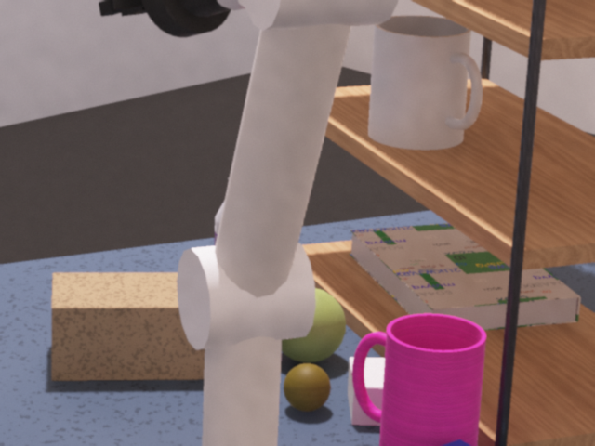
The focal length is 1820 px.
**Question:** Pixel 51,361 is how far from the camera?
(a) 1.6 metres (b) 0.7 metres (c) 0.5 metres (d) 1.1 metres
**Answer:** a

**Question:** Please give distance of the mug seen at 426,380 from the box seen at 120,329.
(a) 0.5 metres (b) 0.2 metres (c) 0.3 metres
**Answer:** c

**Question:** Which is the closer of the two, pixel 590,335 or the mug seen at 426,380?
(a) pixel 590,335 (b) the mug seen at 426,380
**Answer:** b

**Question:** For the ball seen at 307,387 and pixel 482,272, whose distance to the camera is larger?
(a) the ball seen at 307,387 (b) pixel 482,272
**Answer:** b

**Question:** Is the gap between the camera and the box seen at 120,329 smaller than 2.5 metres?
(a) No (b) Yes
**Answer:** b

